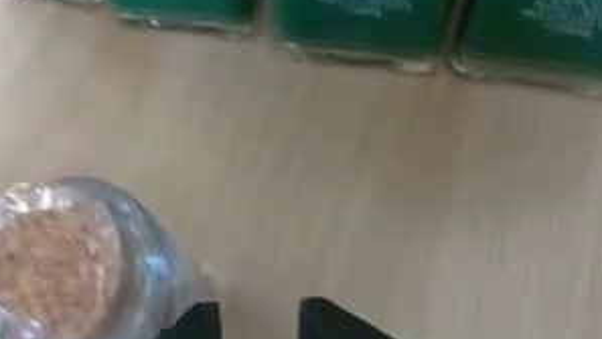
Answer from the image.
Tell me the distance between the camera and the point at x=523, y=33. Roughly 15.1 cm from the viewpoint.
Tell me how far into the scene the point at x=177, y=84 sits, measured from the camera. It's roughly 17.6 cm from the lens.
how far away is the point at x=197, y=17 from the camera in this shot 17.1 cm or so.
